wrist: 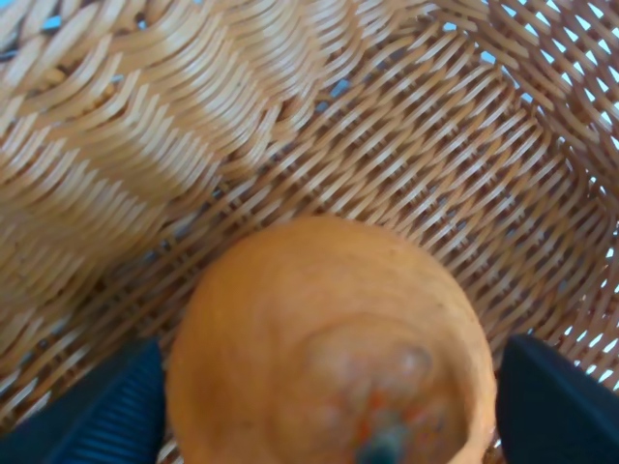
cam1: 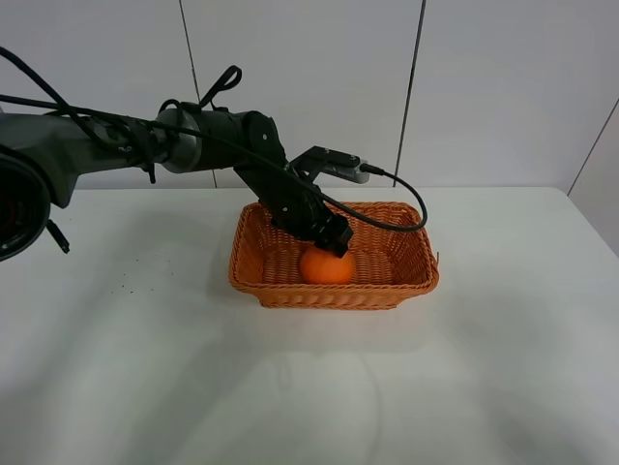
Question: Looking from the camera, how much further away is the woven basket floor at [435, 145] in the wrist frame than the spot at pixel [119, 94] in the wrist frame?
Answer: 2.8 in

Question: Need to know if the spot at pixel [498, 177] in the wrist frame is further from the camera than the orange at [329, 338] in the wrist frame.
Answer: Yes

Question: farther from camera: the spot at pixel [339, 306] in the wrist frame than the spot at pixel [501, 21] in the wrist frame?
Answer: No

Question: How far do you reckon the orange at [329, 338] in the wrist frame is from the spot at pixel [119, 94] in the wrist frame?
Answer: 2.6 in

